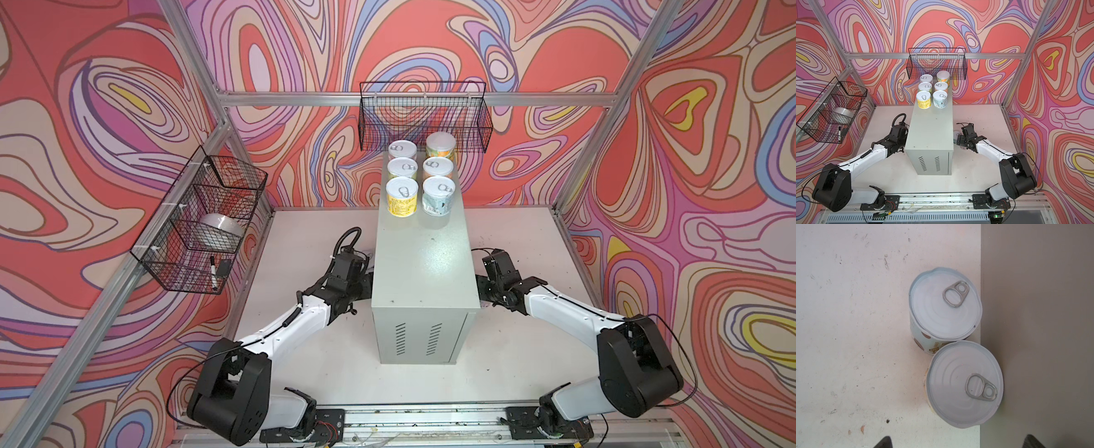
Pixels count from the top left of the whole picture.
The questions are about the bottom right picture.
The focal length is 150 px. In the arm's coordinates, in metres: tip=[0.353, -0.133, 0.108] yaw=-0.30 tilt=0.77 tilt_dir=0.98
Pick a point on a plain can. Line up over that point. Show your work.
Plain can: pixel (965, 383)
Where the gripper would land: (933, 425)
Error right in the image ≈ 0.020 m
Error up in the image ≈ 0.040 m
Image right, in the arm's axes = (cos(yaw), sin(yaw)) = (cos(-0.30), sin(-0.30)) = (0.955, -0.296)
Image up, in the arm's axes = (-sin(yaw), cos(yaw)) = (0.296, 0.955)
Move = error right × image right + error up × image up = 0.020 × (0.955, -0.296) + 0.040 × (0.296, 0.955) = (0.031, 0.032) m
New position = tip + move = (0.353, -0.133) + (0.031, 0.032) = (0.384, -0.101) m
Length of the move = √(0.031² + 0.032²) = 0.045 m
Lined up before moving (within 0.02 m)? 0.045 ≥ 0.02, so no
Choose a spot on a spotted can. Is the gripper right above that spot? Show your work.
Spotted can: pixel (944, 309)
Where the gripper would land: (933, 425)
Error right in the image ≈ -0.001 m
Error up in the image ≈ 0.108 m
Image right, in the arm's axes = (cos(yaw), sin(yaw)) = (cos(-0.30), sin(-0.30)) = (0.955, -0.296)
Image up, in the arm's axes = (-sin(yaw), cos(yaw)) = (0.296, 0.955)
Move = error right × image right + error up × image up = -0.001 × (0.955, -0.296) + 0.108 × (0.296, 0.955) = (0.031, 0.103) m
New position = tip + move = (0.353, -0.133) + (0.031, 0.103) = (0.384, -0.030) m
Length of the move = √(0.031² + 0.103²) = 0.108 m
Lined up (within 0.02 m)? 0.108 ≥ 0.02, so no
